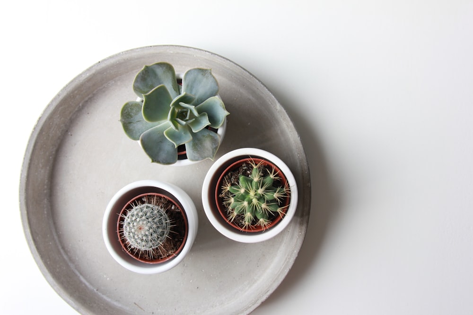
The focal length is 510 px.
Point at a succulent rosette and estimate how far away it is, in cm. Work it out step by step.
Pixel: (175, 113)
Edges: (133, 89), (219, 136)
Size in pixels = sqrt((219 - 133)^2 + (136 - 89)^2) = 98 px
Real size ≈ 7.4 cm
Depth = focal length * real size / size in pixels = 510 * 7.4 / 98 = 38.5 cm
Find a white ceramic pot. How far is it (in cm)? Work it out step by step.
Pixel: (212, 201)
Edges: (218, 159), (273, 236)
Size in pixels = sqrt((273 - 218)^2 + (236 - 159)^2) = 95 px
Real size ≈ 7.4 cm
Depth = focal length * real size / size in pixels = 510 * 7.4 / 95 = 39.7 cm
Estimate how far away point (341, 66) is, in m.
0.466
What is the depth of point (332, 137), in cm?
46.0
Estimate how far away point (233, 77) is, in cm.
43.8
